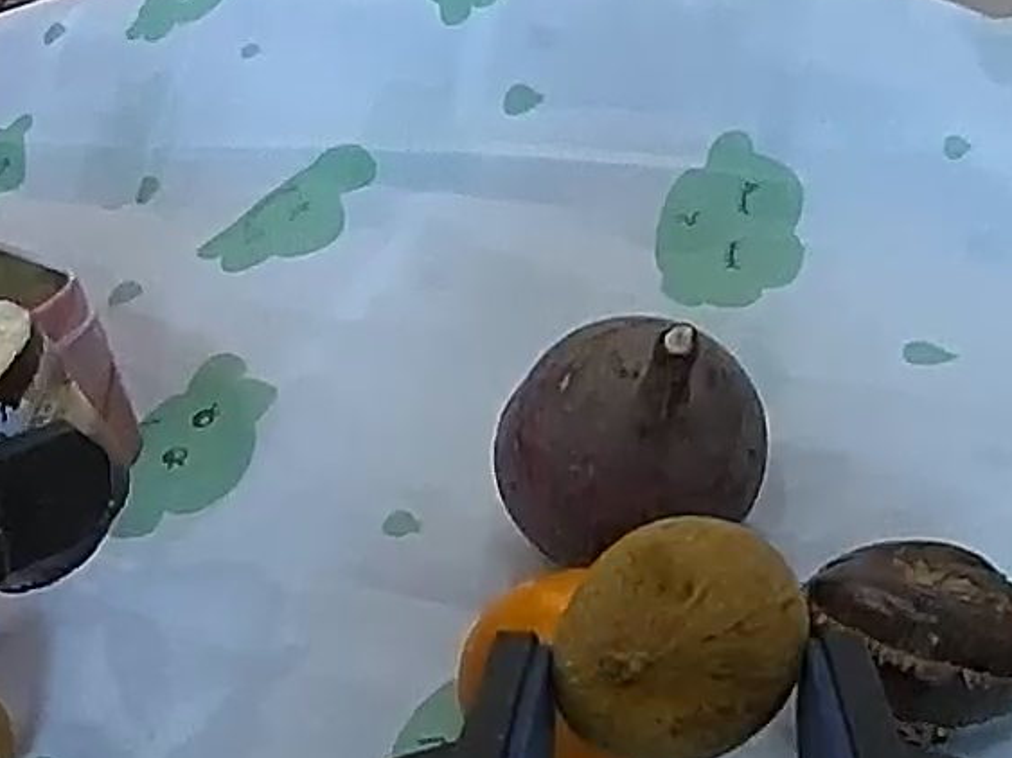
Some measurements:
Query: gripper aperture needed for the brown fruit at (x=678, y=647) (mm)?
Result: 25
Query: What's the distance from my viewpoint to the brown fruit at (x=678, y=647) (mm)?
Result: 110
